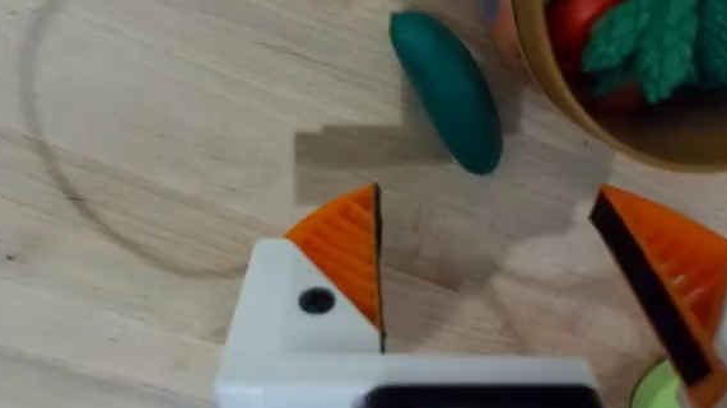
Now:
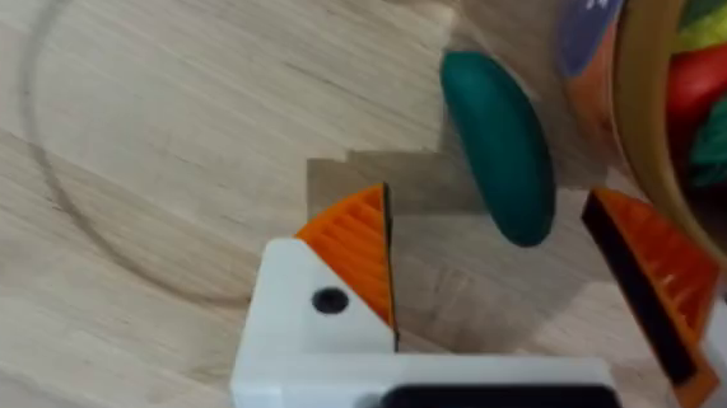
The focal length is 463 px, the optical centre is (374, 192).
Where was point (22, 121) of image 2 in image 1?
[32, 123]
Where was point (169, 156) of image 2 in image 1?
[167, 138]
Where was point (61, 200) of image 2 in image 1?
[75, 190]
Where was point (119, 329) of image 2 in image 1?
[139, 304]
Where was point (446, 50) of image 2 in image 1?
[391, 13]
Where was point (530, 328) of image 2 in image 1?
[502, 254]
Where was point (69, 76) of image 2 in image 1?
[70, 78]
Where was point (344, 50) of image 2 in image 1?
[306, 25]
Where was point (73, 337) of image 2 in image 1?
[98, 317]
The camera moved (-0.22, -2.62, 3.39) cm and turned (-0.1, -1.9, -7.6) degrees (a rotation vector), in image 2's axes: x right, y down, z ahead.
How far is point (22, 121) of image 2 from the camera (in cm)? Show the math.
Same point in image 1: (32, 123)
Lens distortion: small
Corrected for the turn = (32, 123) rotated by (0.1, 1.9, 7.6) degrees = (67, 81)
Parallax in x = 67 - 22 = 45 px
Pixels from centre = 67 - 374 = -307 px
Depth = (focal length · move right - pixels from centre · move ahead) / parallax = (463 · (-0.22) - (-307) · 3.39) / 45 = (-101.86 - (-1040.73)) / 45 = 938.87 / 45 = 20.9 cm
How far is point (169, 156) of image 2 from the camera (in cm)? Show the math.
Same point in image 1: (167, 138)
Lens distortion: small
Corrected for the turn = (167, 138) rotated by (0.1, 1.9, 7.6) degrees = (194, 112)
Parallax in y = 112 - 156 = -44 px
Pixels from centre = 112 - 192 = -80 px
Depth = (focal length · move down - pixels from centre · move ahead) / parallax = (463 · (-2.62) - (-80) · 3.39) / (-44) = (-1213.06 - (-271.2)) / (-44) = -941.86 / (-44) = 21.4 cm
